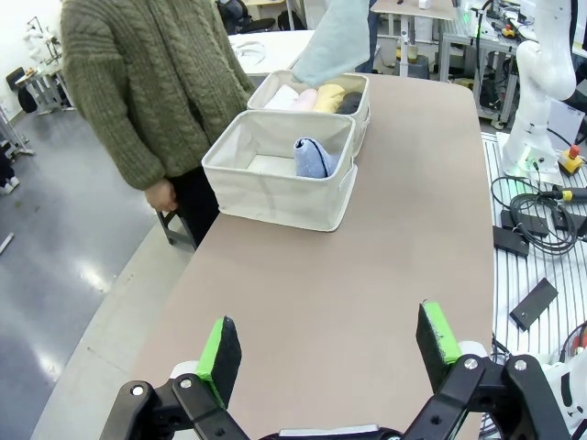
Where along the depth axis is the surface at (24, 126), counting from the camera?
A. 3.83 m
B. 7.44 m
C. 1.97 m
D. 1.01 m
A
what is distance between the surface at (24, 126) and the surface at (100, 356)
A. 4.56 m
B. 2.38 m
A
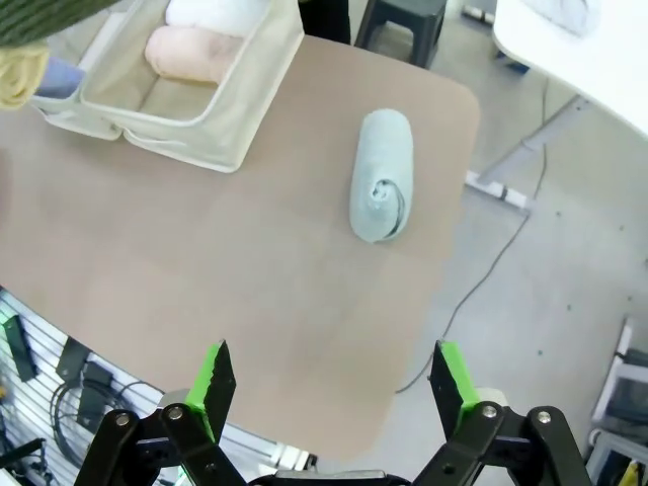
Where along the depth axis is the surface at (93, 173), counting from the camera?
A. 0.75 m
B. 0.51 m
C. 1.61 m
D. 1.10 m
B
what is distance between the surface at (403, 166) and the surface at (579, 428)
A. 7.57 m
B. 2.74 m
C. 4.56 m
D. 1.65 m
D
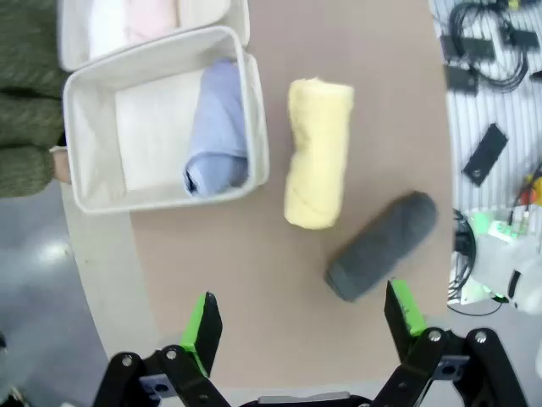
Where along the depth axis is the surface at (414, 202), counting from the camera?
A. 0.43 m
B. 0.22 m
A
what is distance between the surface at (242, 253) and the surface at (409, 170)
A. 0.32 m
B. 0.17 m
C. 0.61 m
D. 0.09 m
A
